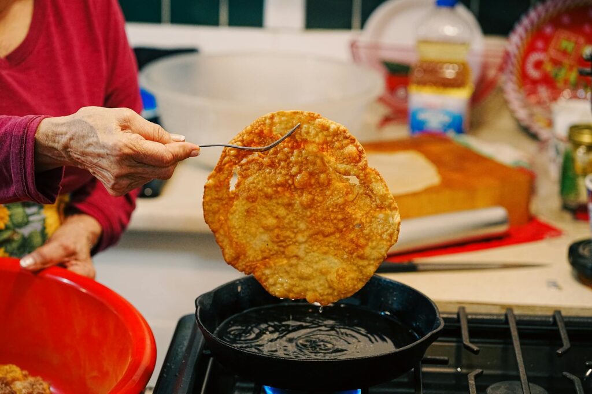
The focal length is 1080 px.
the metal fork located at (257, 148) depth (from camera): 109.5 cm
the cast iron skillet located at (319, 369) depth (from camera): 105.9 cm
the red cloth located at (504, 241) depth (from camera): 163.2 cm
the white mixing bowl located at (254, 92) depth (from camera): 203.1 cm
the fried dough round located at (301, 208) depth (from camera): 115.1 cm
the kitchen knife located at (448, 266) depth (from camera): 149.5 cm
